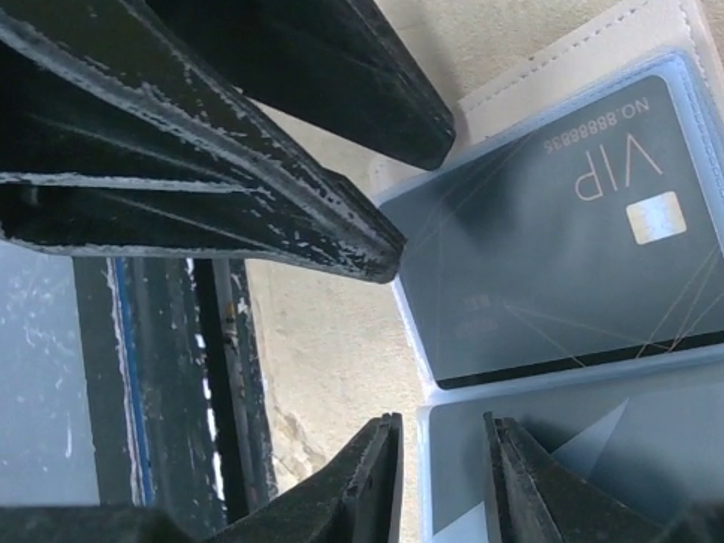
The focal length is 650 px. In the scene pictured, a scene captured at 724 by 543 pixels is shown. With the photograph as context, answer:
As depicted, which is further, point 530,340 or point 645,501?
point 530,340

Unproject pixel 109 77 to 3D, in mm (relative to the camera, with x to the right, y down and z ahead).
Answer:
(-36, -28, 99)

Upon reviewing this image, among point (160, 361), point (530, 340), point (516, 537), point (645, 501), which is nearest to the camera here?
point (516, 537)

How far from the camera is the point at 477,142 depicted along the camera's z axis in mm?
162

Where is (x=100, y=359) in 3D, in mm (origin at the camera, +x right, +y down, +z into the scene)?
(-130, 45, 346)

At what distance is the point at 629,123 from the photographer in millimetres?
128

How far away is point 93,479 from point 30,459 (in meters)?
0.092

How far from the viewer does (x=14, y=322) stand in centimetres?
43.7

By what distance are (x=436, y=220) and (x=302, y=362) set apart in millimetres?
93

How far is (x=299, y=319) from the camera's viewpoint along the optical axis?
24.0 centimetres

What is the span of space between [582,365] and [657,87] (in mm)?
61

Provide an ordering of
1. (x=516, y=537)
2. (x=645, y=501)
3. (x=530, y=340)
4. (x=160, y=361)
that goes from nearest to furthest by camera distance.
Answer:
(x=516, y=537) < (x=645, y=501) < (x=530, y=340) < (x=160, y=361)

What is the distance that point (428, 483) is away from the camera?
16.6cm

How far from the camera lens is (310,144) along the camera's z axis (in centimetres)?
22.8

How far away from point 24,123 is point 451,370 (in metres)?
0.108

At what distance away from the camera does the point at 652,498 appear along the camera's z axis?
123 millimetres

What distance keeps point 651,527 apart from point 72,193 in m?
0.127

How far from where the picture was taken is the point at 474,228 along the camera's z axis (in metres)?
0.159

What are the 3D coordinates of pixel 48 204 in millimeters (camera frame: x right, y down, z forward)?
(-63, -14, 143)

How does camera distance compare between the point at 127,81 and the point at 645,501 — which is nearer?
the point at 127,81

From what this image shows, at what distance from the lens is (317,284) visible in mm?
232

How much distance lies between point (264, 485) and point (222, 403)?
1.57 inches

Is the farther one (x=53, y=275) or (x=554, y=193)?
(x=53, y=275)
